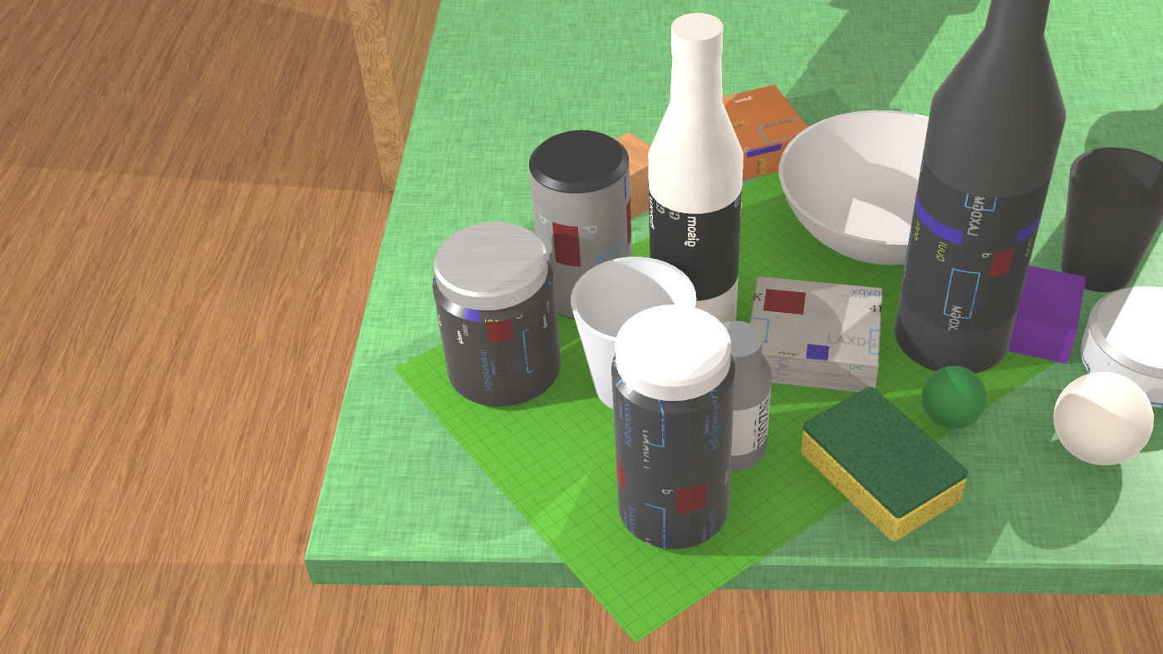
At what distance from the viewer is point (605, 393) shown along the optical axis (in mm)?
847

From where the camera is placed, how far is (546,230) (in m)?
0.87

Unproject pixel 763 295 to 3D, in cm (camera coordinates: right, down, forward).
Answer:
(12.4, -2.2, 88.7)

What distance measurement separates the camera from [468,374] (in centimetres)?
84.1

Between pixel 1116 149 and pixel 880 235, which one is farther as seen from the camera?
pixel 880 235

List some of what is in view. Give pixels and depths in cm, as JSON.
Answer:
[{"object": "sponge", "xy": [883, 463], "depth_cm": 77.5}, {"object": "can", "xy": [581, 205], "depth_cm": 84.0}]

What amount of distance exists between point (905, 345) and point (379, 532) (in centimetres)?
36.8

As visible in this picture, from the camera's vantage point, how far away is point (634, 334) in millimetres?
699

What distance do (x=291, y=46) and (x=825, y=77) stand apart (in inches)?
62.58

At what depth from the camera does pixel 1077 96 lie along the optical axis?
1080 millimetres

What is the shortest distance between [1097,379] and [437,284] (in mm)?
406

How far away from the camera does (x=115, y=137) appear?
229.0 centimetres

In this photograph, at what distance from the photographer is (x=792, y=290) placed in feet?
2.91

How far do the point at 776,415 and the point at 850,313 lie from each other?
0.09m

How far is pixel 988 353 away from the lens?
2.795 ft

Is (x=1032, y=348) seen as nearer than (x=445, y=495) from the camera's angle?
No

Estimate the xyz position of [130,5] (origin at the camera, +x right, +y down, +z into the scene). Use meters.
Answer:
(-0.907, -0.648, 2.618)

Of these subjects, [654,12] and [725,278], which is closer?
[725,278]
